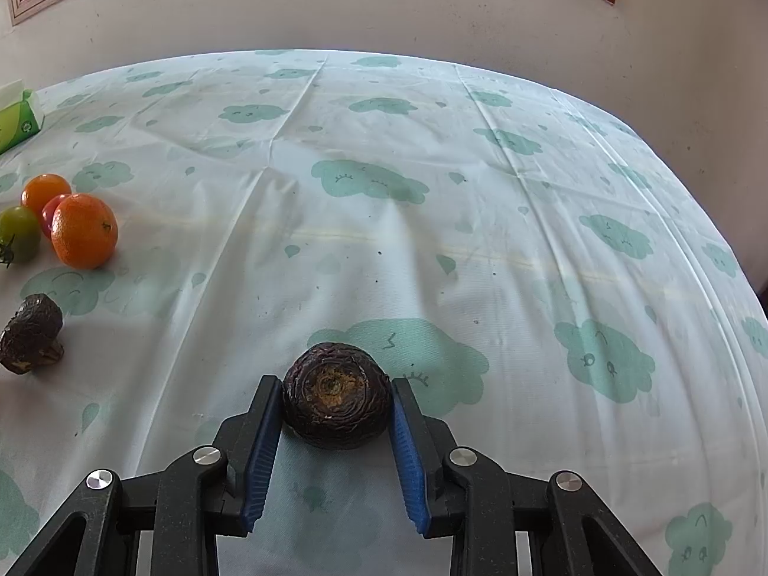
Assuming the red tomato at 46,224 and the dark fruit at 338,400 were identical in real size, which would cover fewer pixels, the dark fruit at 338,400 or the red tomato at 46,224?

the red tomato

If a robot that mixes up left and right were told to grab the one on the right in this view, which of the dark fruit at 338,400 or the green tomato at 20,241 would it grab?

the green tomato

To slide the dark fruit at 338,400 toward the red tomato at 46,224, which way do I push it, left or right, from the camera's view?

left

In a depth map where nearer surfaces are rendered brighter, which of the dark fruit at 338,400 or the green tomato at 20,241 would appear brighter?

the dark fruit

